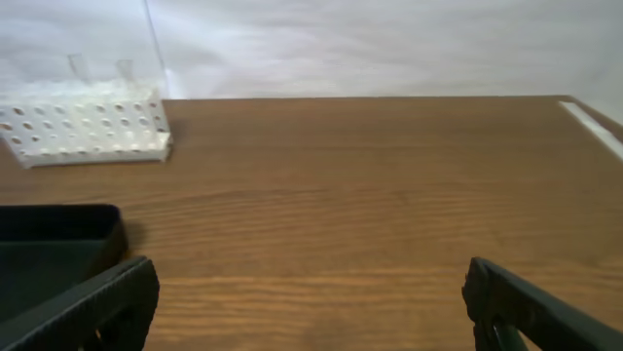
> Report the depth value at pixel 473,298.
0.090m
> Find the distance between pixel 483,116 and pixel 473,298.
0.541m
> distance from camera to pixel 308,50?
0.540m
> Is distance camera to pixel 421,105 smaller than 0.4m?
no
